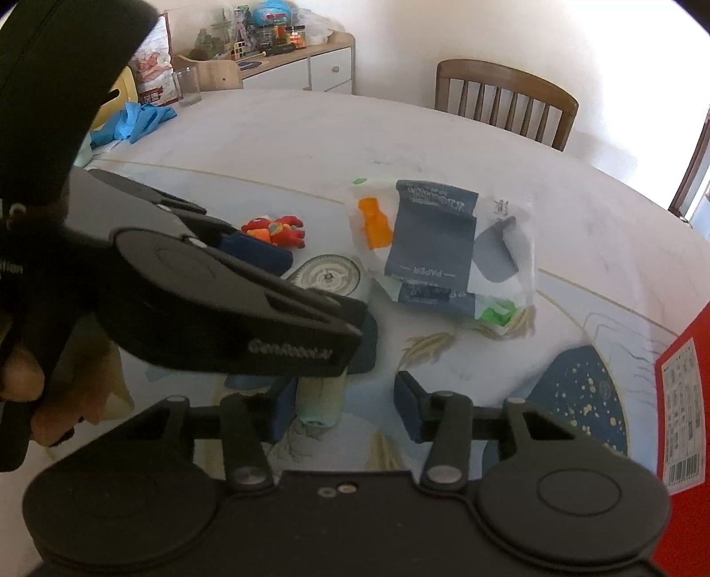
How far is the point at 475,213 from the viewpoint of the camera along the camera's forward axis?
16.5 centimetres

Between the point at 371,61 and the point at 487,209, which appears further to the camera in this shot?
the point at 371,61

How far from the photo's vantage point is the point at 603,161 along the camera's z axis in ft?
2.663

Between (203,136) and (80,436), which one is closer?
(80,436)

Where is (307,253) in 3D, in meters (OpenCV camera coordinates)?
(-0.029, -0.035, 0.235)

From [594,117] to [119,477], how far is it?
126.5 cm

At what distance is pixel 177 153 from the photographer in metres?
0.369

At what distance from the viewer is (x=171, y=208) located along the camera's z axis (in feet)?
0.447

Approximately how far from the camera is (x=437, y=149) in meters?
0.347

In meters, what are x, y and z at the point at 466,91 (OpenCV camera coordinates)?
(0.372, -0.663, 0.832)

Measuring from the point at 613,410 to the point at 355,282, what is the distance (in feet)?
0.618

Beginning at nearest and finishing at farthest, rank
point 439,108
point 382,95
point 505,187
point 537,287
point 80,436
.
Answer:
1. point 80,436
2. point 537,287
3. point 505,187
4. point 439,108
5. point 382,95

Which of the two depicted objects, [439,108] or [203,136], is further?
[439,108]

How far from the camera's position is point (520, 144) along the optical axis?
1.234 ft

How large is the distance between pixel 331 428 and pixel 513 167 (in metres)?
0.346

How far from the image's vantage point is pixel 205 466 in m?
0.139

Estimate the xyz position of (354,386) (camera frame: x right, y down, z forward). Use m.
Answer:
(0.004, 0.044, 0.171)

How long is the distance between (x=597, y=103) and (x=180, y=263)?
4.005ft

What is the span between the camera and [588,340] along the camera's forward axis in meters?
0.183

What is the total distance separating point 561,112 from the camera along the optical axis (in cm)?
72.2

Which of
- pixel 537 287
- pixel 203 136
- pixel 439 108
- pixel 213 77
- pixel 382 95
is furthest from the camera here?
pixel 382 95

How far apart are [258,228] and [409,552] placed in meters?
0.236

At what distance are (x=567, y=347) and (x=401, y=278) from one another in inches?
4.85
